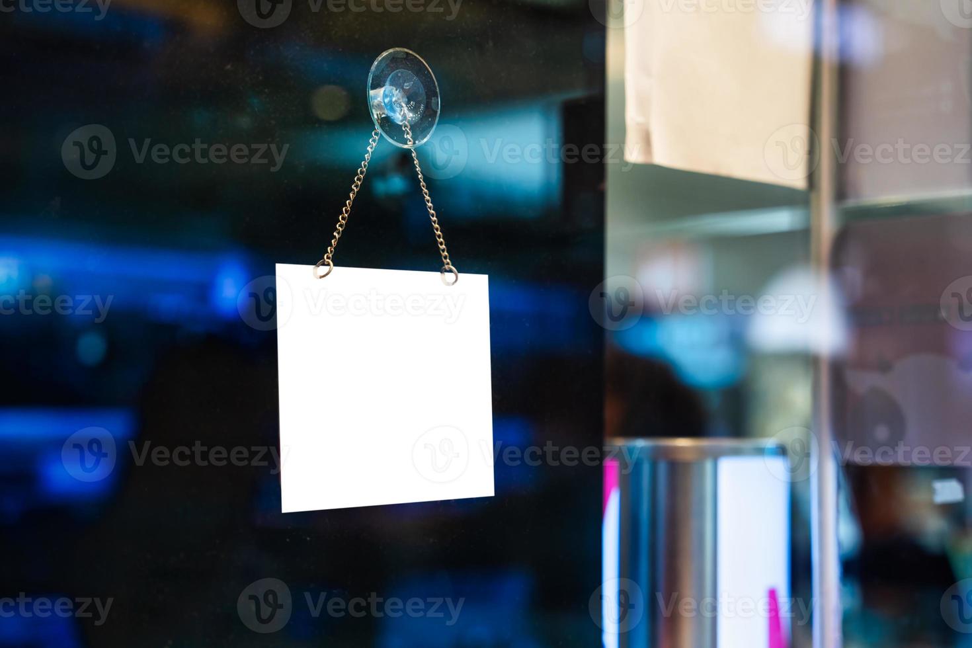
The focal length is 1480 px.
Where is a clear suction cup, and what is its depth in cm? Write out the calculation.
Pixel: (403, 97)
Opposite edges: (394, 49), (412, 148)
Size in pixels = √((412 − 394)² + (148 − 49)²) = 101 px
Actual size ≈ 5.0 cm
Depth = focal length × actual size ÷ size in pixels = 1480 × 5.0 ÷ 101 = 73.3 cm
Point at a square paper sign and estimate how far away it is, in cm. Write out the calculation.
Pixel: (382, 387)
Opposite edges: (370, 269), (394, 502)
Size in pixels = √((394 − 370)² + (502 − 269)²) = 234 px
Actual size ≈ 11.5 cm
Depth = focal length × actual size ÷ size in pixels = 1480 × 11.5 ÷ 234 = 72.7 cm
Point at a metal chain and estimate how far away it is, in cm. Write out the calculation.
Pixel: (430, 210)
Opposite edges: (405, 120), (452, 283)
Size in pixels = √((452 − 405)² + (283 − 120)²) = 170 px
Actual size ≈ 8.7 cm
Depth = focal length × actual size ÷ size in pixels = 1480 × 8.7 ÷ 170 = 75.7 cm
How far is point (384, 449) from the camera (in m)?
0.72
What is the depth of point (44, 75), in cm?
63.7
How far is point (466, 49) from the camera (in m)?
0.77
